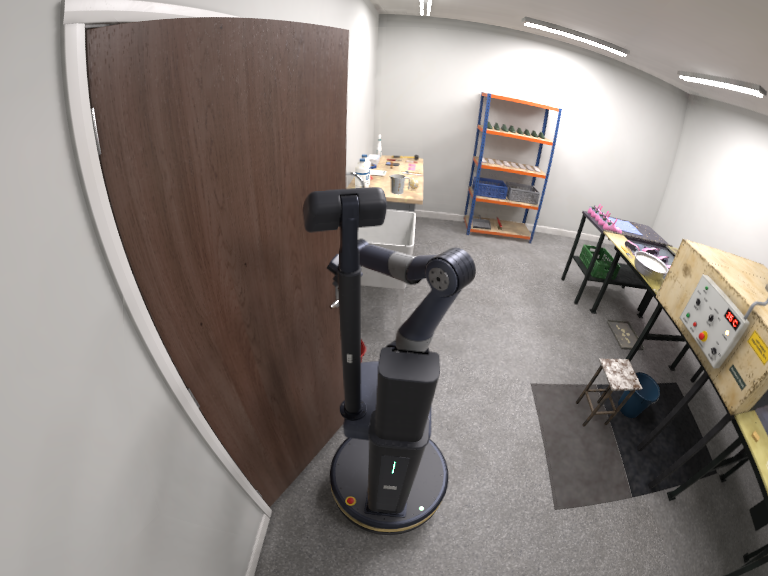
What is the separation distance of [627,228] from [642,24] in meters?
1.973

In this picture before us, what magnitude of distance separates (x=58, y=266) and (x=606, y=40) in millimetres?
4167

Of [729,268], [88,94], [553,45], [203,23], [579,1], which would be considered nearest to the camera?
[88,94]

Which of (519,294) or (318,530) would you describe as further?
(519,294)

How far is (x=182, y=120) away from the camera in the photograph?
548 millimetres

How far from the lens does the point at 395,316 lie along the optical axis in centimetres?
279.0

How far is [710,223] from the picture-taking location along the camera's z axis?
2.755 meters

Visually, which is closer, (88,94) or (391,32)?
(88,94)

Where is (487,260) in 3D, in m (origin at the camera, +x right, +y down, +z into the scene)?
(1.175, -0.312, 3.647)

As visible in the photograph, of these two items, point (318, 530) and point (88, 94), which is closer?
point (88, 94)

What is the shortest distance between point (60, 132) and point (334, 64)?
0.785 meters

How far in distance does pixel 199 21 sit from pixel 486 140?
398.2 cm

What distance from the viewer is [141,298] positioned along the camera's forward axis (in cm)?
59.3

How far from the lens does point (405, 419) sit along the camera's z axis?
0.785 m

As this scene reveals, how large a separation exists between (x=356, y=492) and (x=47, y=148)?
162.0 centimetres

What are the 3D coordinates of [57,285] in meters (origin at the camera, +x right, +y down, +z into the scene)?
(-0.551, -0.004, 0.369)

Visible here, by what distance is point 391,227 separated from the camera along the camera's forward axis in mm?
2532

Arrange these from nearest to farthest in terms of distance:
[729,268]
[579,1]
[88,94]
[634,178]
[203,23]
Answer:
[88,94], [203,23], [729,268], [579,1], [634,178]

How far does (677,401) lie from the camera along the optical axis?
1951 millimetres

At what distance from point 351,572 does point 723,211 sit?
201.25 inches

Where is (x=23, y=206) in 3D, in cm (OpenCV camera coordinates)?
(-54.5, -12.3, 27.7)

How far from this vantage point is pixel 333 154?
1.027 meters

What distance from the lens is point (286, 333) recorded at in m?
1.143
